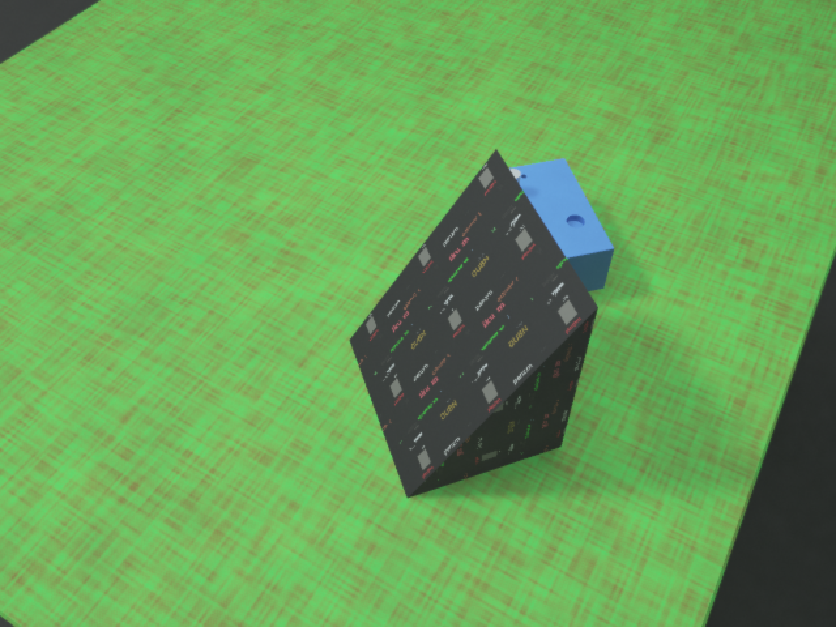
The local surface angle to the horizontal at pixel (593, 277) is 90°.
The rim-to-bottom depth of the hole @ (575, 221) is 0.6 centimetres.
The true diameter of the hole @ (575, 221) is 1.4 centimetres.
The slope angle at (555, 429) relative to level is 90°.
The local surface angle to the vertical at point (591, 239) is 90°.
